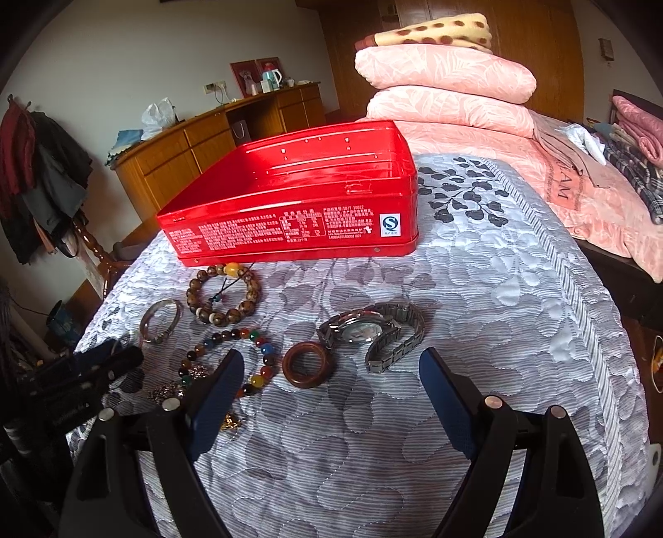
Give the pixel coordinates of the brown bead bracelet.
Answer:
[224, 296]

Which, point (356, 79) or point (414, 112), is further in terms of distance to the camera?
point (356, 79)

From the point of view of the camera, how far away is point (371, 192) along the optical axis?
0.539 feet

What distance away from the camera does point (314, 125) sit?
2371 mm

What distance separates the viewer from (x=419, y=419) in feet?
0.367

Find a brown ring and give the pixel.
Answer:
[307, 364]

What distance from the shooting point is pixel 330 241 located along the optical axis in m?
0.200

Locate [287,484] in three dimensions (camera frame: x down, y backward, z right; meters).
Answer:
(0.103, -0.098, -0.023)

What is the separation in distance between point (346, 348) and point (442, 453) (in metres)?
0.084

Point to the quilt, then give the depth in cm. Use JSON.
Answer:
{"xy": [477, 290], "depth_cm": 16.0}

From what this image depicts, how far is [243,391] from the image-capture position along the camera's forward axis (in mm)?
135

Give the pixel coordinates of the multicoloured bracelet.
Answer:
[268,349]

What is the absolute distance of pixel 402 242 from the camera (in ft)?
0.625

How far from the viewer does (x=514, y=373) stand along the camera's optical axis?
113 millimetres

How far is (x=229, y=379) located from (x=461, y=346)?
12.7cm

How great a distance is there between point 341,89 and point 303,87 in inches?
60.66

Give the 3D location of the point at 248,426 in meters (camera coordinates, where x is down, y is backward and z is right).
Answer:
(0.083, -0.124, -0.048)

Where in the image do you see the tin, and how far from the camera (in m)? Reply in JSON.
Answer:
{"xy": [290, 207], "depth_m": 0.181}

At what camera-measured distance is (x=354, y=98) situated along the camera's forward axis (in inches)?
124.25

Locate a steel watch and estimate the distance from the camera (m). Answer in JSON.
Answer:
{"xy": [371, 331], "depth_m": 0.147}

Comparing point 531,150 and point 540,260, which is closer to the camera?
point 540,260

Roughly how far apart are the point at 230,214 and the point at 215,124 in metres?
1.747

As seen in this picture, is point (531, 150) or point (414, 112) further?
point (414, 112)
